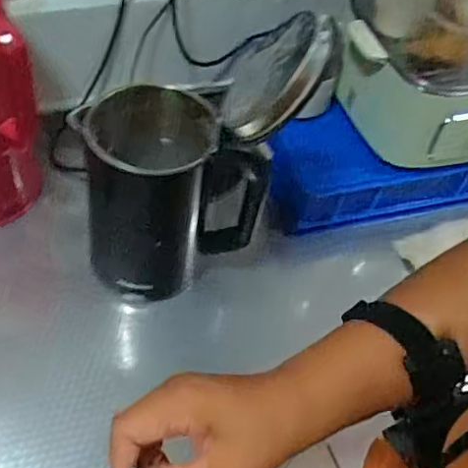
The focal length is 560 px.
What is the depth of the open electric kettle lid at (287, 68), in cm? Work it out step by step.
Opposite edges: (221, 122), (339, 29)
True span ≈ 13.4 cm
Span in the image = sqrt((339 - 221)^2 + (122 - 29)^2) = 150 px
Distance from the camera = focal length * true span / span in the image = 560 * 13.4 / 150 = 50.0 cm
